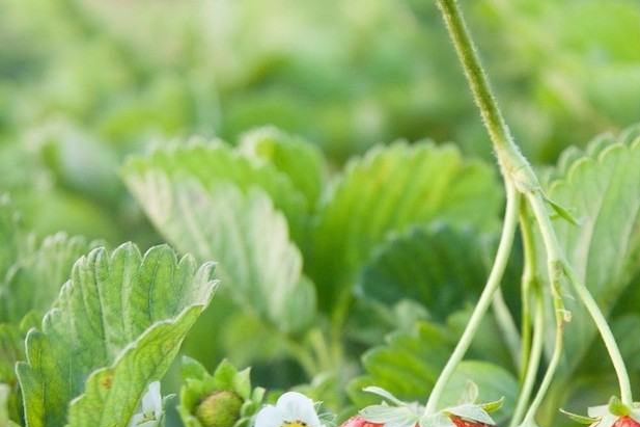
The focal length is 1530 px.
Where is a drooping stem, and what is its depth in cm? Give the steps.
Position in the image: (483, 297)
Edges: (427, 414), (519, 195)
Apparent size = √((519 - 427)² + (414 - 195)²) = 238 px
Physical size ≈ 4.9 cm
Depth = focal length × physical size / apparent size = 1530 × 4.9 / 238 = 31.5 cm
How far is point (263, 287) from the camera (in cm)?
38.4
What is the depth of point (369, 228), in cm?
40.5
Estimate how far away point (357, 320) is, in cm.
40.8
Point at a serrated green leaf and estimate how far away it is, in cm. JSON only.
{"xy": [104, 365], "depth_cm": 31.1}
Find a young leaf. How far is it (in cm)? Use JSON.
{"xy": [625, 211], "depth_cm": 34.4}
